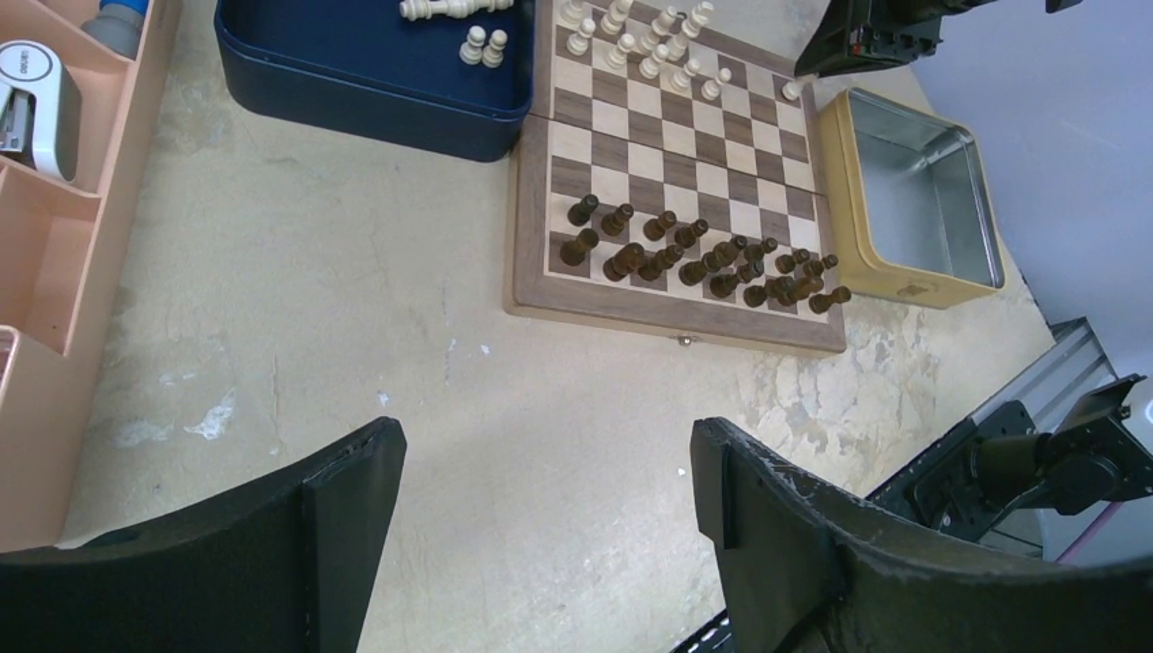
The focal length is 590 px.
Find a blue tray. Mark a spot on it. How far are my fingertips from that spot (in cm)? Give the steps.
Where the fingertips would meet: pixel (554, 431), depth ~ 14.8 cm
Blue tray: pixel (414, 91), depth ~ 35.2 cm
Ahead = object depth - fingertip depth = 35.2 - 14.8 = 20.4 cm
Right of the fingertips ~ -9.6 cm
Down from the fingertips ~ -17.1 cm
Total distance = sqrt(ahead**2 + right**2 + down**2) = sqrt(20.4**2 + (-9.6)**2 + (-17.1)**2) = 28.3 cm
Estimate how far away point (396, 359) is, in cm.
36.0
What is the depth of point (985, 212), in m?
0.57
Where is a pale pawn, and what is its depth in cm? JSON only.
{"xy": [710, 89], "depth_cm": 49.1}
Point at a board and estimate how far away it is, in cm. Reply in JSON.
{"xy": [630, 142], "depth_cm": 44.8}
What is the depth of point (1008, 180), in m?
0.69
